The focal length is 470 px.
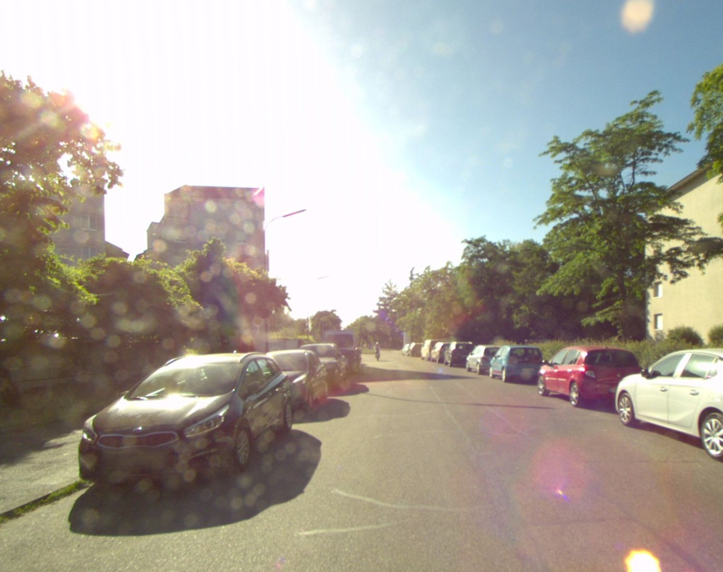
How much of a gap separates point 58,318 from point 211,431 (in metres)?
9.64

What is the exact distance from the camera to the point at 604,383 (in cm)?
983

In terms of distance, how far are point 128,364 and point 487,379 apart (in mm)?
14250

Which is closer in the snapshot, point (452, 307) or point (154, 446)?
point (154, 446)

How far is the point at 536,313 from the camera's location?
4815 cm

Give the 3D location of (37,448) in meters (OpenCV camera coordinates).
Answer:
(-5.23, 2.70, 8.09)

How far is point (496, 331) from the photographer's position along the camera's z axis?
51.0 metres

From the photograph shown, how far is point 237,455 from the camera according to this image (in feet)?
18.9

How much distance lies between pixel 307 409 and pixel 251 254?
41486 mm

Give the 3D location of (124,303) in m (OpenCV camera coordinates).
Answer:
(-7.52, 0.68, 16.34)

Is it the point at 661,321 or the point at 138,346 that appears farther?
the point at 661,321

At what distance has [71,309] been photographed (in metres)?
13.1

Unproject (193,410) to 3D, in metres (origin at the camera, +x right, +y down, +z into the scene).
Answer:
(-2.02, 1.56, 5.92)

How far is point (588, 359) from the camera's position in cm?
1044

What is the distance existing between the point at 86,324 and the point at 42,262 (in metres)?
5.31

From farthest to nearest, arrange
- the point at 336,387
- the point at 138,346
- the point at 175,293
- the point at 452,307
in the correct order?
the point at 452,307 > the point at 175,293 > the point at 138,346 > the point at 336,387

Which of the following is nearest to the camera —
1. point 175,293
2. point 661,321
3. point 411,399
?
point 411,399

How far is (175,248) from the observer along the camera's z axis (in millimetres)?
49862

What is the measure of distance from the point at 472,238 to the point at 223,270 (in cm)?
3448

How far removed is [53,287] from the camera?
11.8m

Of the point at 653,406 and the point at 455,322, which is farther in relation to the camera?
the point at 455,322

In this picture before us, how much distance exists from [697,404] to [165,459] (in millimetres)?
6612

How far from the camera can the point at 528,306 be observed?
181ft
